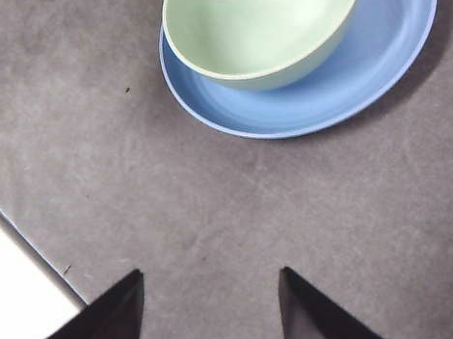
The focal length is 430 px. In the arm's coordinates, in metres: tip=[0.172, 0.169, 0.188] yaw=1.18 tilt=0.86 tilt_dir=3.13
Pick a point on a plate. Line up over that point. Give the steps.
Plate: pixel (375, 65)
Going straight down, the gripper lands at: (317, 330)
Gap right in the image ≈ 0.057 m
Gap up in the image ≈ 0.168 m
Image right, in the arm's axes = (cos(yaw), sin(yaw)) = (cos(1.18), sin(1.18)) = (0.381, 0.925)
Image up, in the arm's axes = (-sin(yaw), cos(yaw)) = (-0.925, 0.381)
Move = gap right × image right + gap up × image up = 0.057 × (0.381, 0.925) + 0.168 × (-0.925, 0.381) = (-0.134, 0.117) m
Target = tip + move = (0.172, 0.169) + (-0.134, 0.117) = (0.038, 0.286) m
Distance to move = √((-0.134)² + 0.117²) = 0.178 m
Lined up already (within 0.02 m)? 0.178 ≥ 0.02, so no
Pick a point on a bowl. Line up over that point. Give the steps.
Bowl: pixel (264, 7)
Going straight down, the gripper lands at: (317, 330)
Gap right in the image ≈ -0.015 m
Gap up in the image ≈ 0.244 m
Image right, in the arm's axes = (cos(yaw), sin(yaw)) = (cos(1.18), sin(1.18)) = (0.381, 0.925)
Image up, in the arm's axes = (-sin(yaw), cos(yaw)) = (-0.925, 0.381)
Move = gap right × image right + gap up × image up = -0.015 × (0.381, 0.925) + 0.244 × (-0.925, 0.381) = (-0.231, 0.079) m
Target = tip + move = (0.172, 0.169) + (-0.231, 0.079) = (-0.059, 0.248) m
Distance to move = √((-0.231)² + 0.079²) = 0.244 m
Lined up already (within 0.02 m)? 0.244 ≥ 0.02, so no
